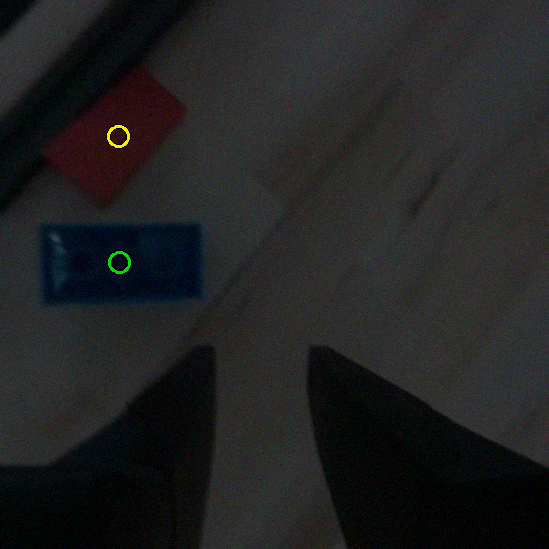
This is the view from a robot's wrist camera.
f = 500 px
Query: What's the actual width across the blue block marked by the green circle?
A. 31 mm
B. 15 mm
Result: A.
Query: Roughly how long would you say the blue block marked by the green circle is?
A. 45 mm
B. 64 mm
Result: B.
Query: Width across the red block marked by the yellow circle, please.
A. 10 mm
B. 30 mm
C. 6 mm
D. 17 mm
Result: B.
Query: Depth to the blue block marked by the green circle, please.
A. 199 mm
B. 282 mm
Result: A.
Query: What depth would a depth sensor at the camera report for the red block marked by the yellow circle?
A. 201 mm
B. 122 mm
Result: A.
